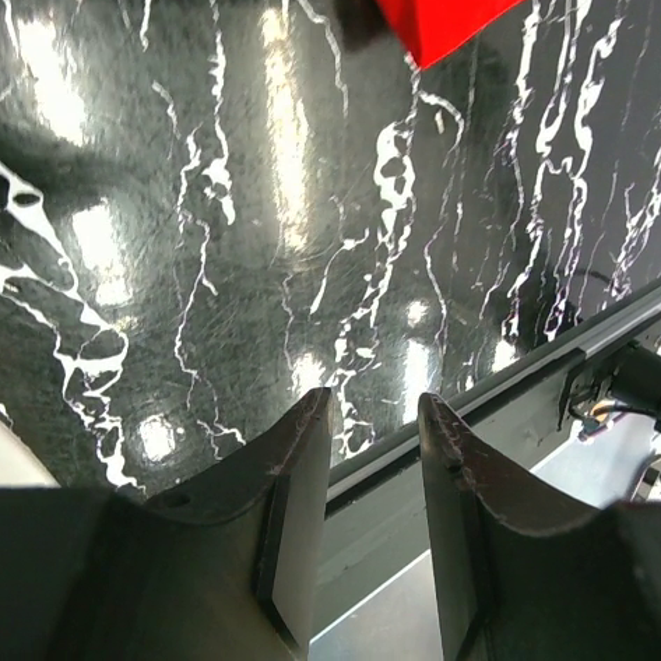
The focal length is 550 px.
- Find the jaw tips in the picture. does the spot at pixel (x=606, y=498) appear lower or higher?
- lower
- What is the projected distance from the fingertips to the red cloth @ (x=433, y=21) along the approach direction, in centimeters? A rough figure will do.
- about 15 centimeters
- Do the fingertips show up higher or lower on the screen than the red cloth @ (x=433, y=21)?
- lower
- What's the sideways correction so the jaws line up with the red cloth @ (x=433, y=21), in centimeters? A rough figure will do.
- right: 2 centimeters
